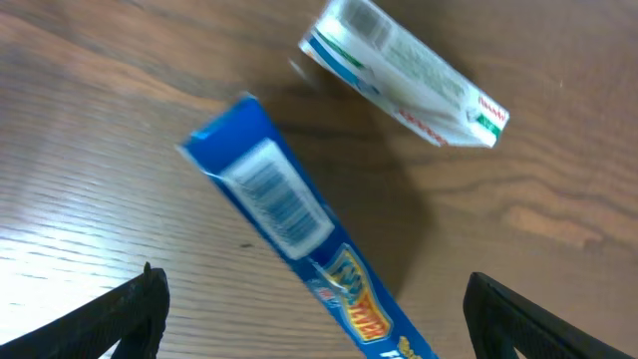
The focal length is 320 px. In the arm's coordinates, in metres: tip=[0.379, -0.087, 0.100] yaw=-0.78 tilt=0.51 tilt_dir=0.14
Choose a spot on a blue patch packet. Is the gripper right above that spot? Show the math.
Blue patch packet: pixel (237, 150)
Spot straight below the gripper: (308, 288)
Error right in the picture ≈ -0.022 m
Error up in the picture ≈ 0.042 m
Picture right, in the arm's axes = (cos(yaw), sin(yaw)) = (cos(-0.78), sin(-0.78)) = (0.711, -0.703)
Picture up, in the arm's axes = (-sin(yaw), cos(yaw)) = (0.703, 0.711)
Move = error right · picture right + error up · picture up = -0.022 · (0.711, -0.703) + 0.042 · (0.703, 0.711) = (0.014, 0.045) m
New position = tip + move = (0.379, -0.087) + (0.014, 0.045) = (0.393, -0.042) m
Distance to move = √(0.014² + 0.045²) = 0.047 m
Lined up (within 0.02 m)? 0.047 ≥ 0.02, so no
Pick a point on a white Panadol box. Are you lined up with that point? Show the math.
White Panadol box: pixel (357, 43)
Spot straight below the gripper: (308, 288)
Error right in the picture ≈ 0.039 m
Error up in the picture ≈ 0.098 m
Picture right, in the arm's axes = (cos(yaw), sin(yaw)) = (cos(-0.78), sin(-0.78)) = (0.711, -0.703)
Picture up, in the arm's axes = (-sin(yaw), cos(yaw)) = (0.703, 0.711)
Move = error right · picture right + error up · picture up = 0.039 · (0.711, -0.703) + 0.098 · (0.703, 0.711) = (0.097, 0.042) m
New position = tip + move = (0.379, -0.087) + (0.097, 0.042) = (0.476, -0.045) m
Distance to move = √(0.097² + 0.042²) = 0.106 m
Lined up (within 0.02 m)? 0.106 ≥ 0.02, so no
